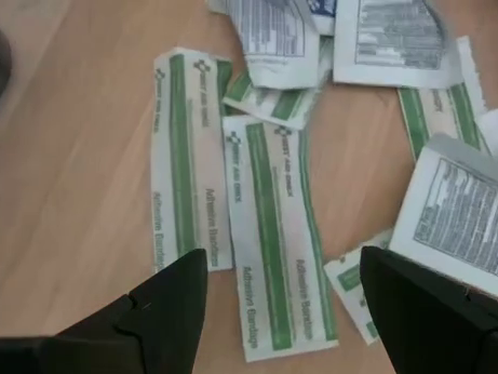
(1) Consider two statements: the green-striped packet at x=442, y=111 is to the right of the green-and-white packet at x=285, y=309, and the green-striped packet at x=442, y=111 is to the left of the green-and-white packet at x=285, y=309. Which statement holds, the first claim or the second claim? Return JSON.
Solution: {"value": "the first claim"}
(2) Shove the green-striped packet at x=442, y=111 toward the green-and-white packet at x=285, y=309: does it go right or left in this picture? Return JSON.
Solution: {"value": "left"}
